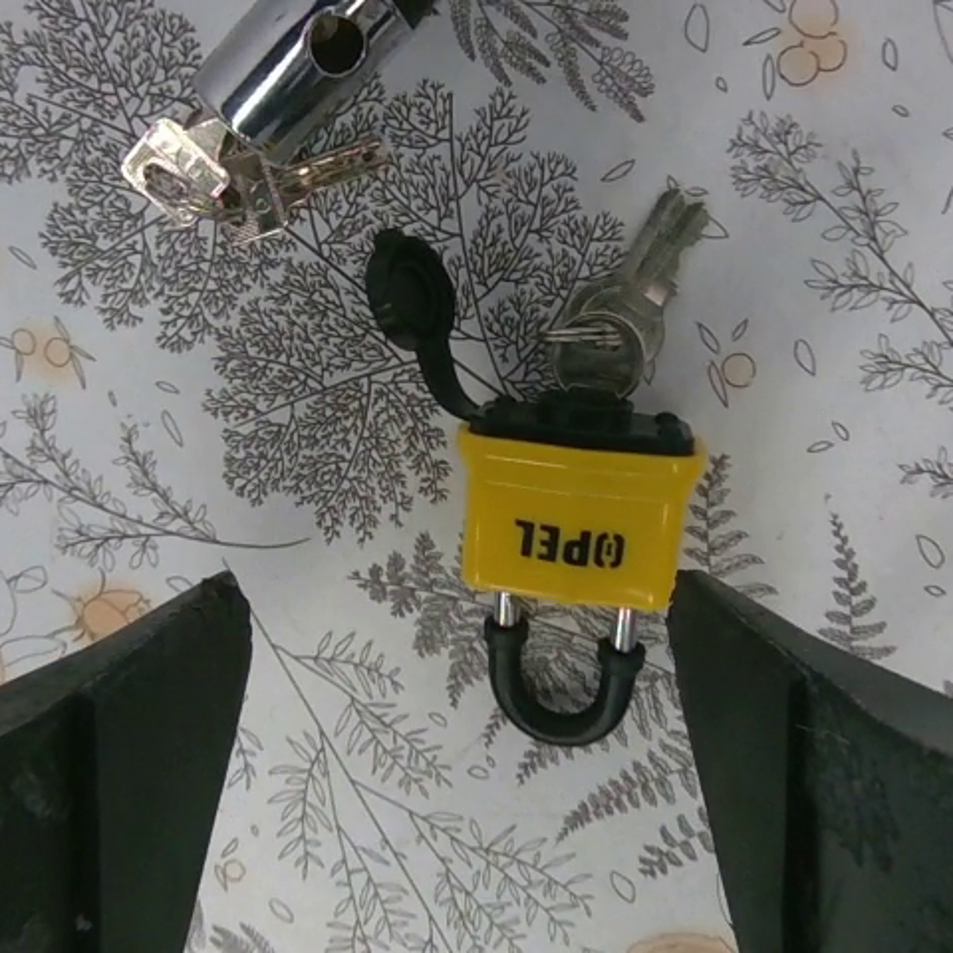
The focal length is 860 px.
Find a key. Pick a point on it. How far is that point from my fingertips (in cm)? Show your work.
Where the fingertips would meet: at (458, 592), depth ≈ 14.9 cm
Key: at (604, 338), depth ≈ 17.2 cm
Forward = object depth - fingertip depth = 17.2 - 14.9 = 2.3 cm
Right of the fingertips ≈ 2.9 cm
Down from the fingertips ≈ -4.8 cm
Total distance = sqrt(forward^2 + right^2 + down^2) = sqrt(2.3^2 + 2.9^2 + (-4.8)^2) = 6.1 cm
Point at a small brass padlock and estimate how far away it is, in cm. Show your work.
Position in the image: (586, 467)
Opposite edges: (468, 493), (685, 424)
Size in the image = sqrt((685 - 468)^2 + (493 - 424)^2) = 228 px
Physical size ≈ 4.5 cm
Distance from the camera = focal length * physical size / size in the image = 860 * 4.5 / 228 = 17.0 cm
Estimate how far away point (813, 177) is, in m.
0.177
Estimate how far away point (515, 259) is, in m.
0.187
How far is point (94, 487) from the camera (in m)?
0.210
